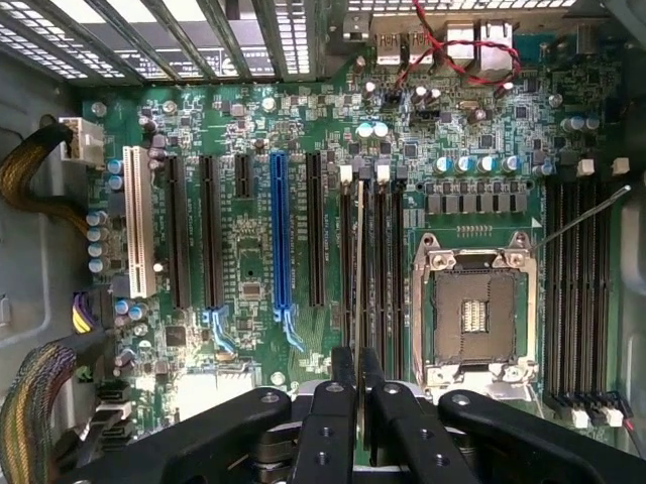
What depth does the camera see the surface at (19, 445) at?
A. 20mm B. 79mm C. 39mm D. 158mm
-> D. 158mm
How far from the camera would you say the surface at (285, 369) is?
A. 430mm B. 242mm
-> B. 242mm
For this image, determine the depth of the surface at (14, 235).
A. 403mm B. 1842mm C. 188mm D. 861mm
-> C. 188mm
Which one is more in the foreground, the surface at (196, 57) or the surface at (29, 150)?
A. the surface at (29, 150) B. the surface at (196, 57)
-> A. the surface at (29, 150)
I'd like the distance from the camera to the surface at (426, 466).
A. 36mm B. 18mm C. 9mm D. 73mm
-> D. 73mm
